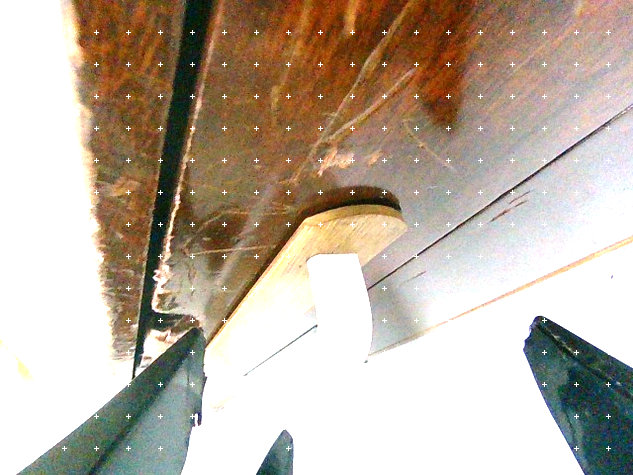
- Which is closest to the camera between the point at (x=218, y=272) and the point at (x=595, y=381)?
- the point at (x=595, y=381)
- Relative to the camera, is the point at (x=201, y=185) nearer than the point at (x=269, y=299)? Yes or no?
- yes
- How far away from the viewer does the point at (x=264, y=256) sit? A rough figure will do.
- 102 mm
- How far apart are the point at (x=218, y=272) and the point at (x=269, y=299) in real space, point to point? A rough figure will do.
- 27 mm
